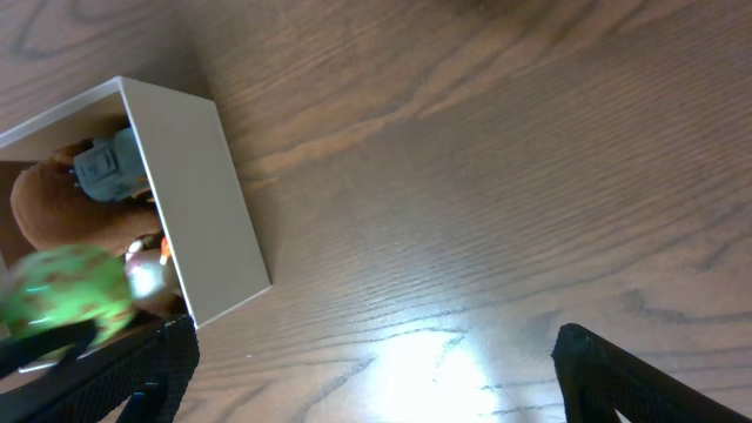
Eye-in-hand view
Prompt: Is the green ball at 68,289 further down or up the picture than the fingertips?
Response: Up.

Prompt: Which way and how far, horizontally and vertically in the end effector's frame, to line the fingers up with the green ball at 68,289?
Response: Left: 234 mm; down: 104 mm.

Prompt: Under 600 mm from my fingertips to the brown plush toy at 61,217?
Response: Yes.

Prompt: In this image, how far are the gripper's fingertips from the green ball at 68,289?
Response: 304 mm.

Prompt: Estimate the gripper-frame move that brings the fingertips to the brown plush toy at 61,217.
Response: Left: 262 mm; down: 66 mm; forward: 212 mm.

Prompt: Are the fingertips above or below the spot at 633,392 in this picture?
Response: Above.

